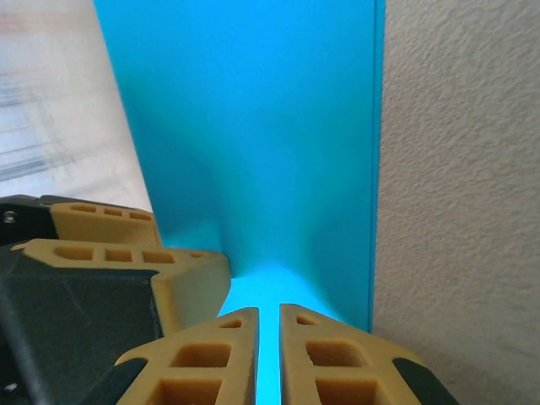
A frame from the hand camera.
Input: When you look at this picture and think about how far things are from the camera, which would you say is nearer, the spot at column 373, row 175 or the spot at column 144, row 67? Answer in a sentence.
Output: Between the spot at column 373, row 175 and the spot at column 144, row 67, the one closer to the camera is the spot at column 373, row 175.
Input: Please tell me the depth of the spot at column 43, row 35 as seen from the camera. Answer in a sentence.
Output: The spot at column 43, row 35 has a depth from the camera of 23.8 centimetres.
Input: depth of the spot at column 186, row 210
Answer in a sentence.
Output: The distance from the camera to the spot at column 186, row 210 is 12.2 centimetres.
Input: Give the depth of the spot at column 58, row 230 relative to the camera. Answer in a sentence.
Output: Seen from the camera, the spot at column 58, row 230 lies at a depth of 13.0 centimetres.
Input: How far away does the spot at column 309, row 183 sit from the point where this was shot? Answer in a sentence.
Output: The spot at column 309, row 183 has a depth from the camera of 8.0 centimetres.
Input: Estimate the distance from the camera to the spot at column 444, row 297. Answer in a sentence.
Output: Relative to the camera, the spot at column 444, row 297 sits at a depth of 6.6 centimetres.
Input: Kindly provide the distance between the spot at column 144, row 67 and the spot at column 309, row 183. Answer in a sentence.
Output: The real-world distance between the spot at column 144, row 67 and the spot at column 309, row 183 is approximately 6.3 centimetres.
